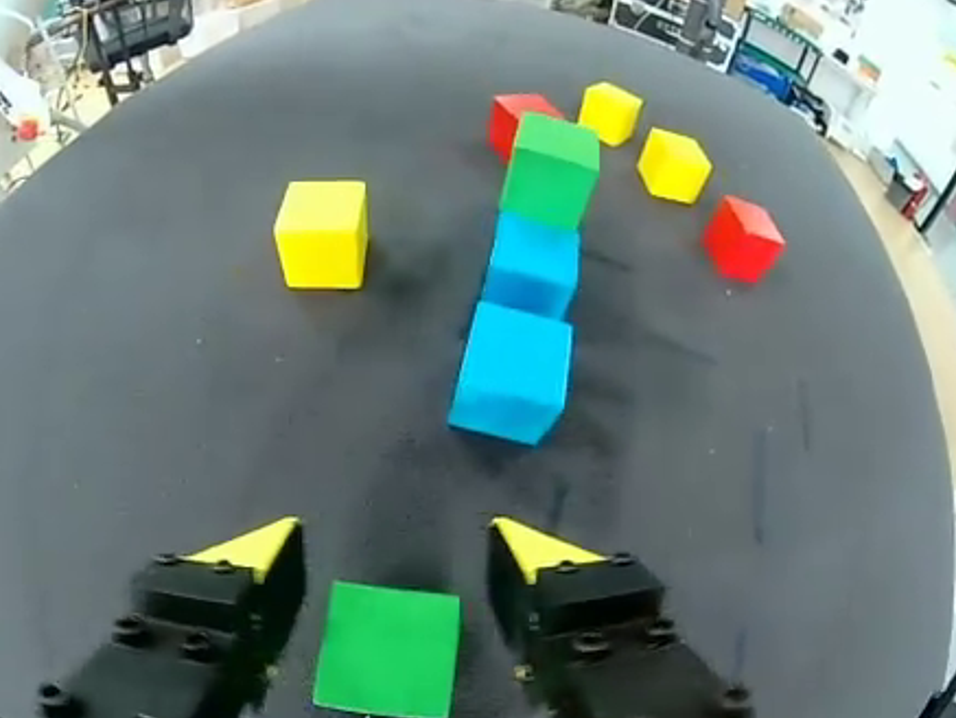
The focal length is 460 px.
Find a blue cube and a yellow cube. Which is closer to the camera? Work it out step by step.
Blue cube: at (513, 386), depth ≈ 12.4 cm
Yellow cube: at (322, 219), depth ≈ 15.6 cm
Compare the depths: 12.4 < 15.6
Answer: blue cube
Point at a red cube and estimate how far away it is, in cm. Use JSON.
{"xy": [744, 241], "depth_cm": 17.8}
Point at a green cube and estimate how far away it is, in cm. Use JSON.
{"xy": [390, 642], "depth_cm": 9.3}
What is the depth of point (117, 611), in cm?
10.6
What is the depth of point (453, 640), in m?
0.09
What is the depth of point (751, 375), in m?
0.16
